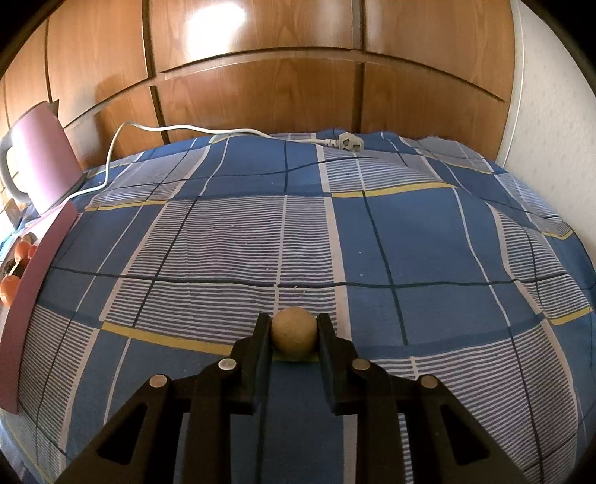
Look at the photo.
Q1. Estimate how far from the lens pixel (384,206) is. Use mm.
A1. The range from the camera to pixel (384,206) is 198 mm.

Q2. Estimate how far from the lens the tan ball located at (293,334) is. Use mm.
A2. The range from the camera to the tan ball located at (293,334) is 103 mm.

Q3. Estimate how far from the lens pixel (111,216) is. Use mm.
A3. The range from the camera to pixel (111,216) is 213 mm.

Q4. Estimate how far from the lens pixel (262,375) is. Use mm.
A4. The range from the camera to pixel (262,375) is 84 mm.

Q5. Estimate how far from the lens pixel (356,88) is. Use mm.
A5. The range from the camera to pixel (356,88) is 311 mm.

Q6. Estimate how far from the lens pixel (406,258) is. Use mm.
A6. The range from the camera to pixel (406,258) is 157 mm.

